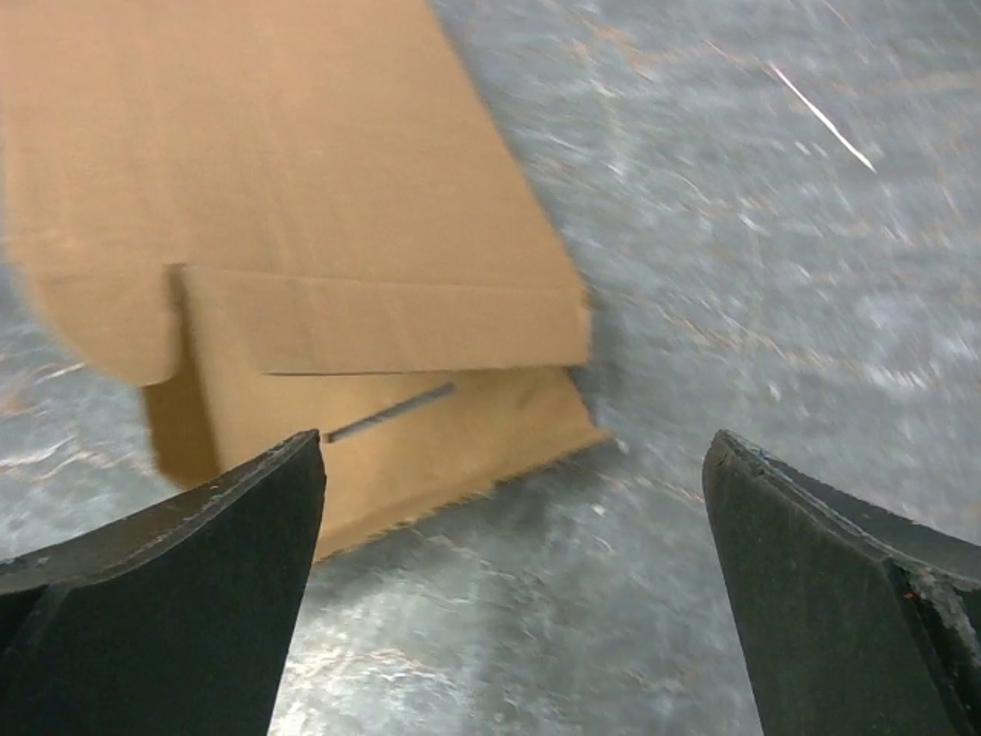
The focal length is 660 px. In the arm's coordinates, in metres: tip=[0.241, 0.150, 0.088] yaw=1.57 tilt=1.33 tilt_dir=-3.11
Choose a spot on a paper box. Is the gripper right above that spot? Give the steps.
Paper box: at (285, 249)
Spot straight below the gripper: (538, 523)
Offset right in the image ≈ -0.056 m
Offset up in the image ≈ 0.049 m
Image right, in the arm's axes = (cos(yaw), sin(yaw)) = (cos(1.57), sin(1.57)) = (0.001, 1.000)
Image up, in the arm's axes = (-sin(yaw), cos(yaw)) = (-1.000, 0.001)
Move = offset right × image right + offset up × image up = -0.056 × (0.001, 1.000) + 0.049 × (-1.000, 0.001) = (-0.049, -0.056) m
Goal = tip + move = (0.241, 0.150) + (-0.049, -0.056) = (0.192, 0.094) m
Length of the move = √((-0.049)² + (-0.056)²) = 0.074 m
Lined up (within 0.02 m)? 0.074 ≥ 0.02, so no
